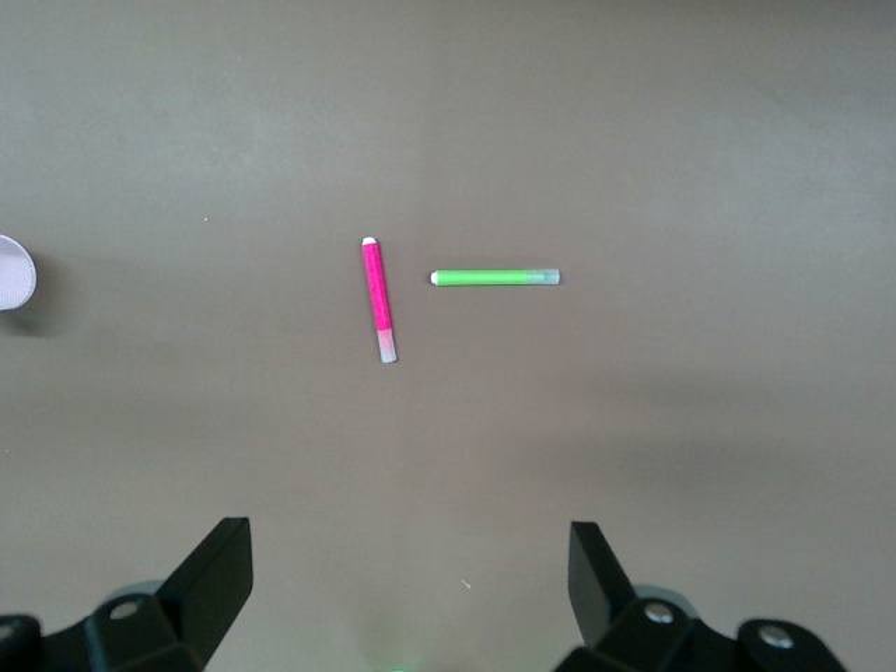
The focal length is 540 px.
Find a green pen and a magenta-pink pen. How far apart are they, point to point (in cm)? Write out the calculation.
Green pen: at (539, 276), depth ≈ 56.6 cm
Magenta-pink pen: at (368, 245), depth ≈ 55.9 cm
Gap in the image plane ≈ 18.0 cm
Depth gap = 56.6 − 55.9 = 0.7 cm
Total distance = √(gap in the image plane² + depth gap²) = √(18.0² + 0.7²) = 18.0 cm
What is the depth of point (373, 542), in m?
0.63
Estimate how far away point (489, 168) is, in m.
0.55
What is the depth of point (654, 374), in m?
0.59
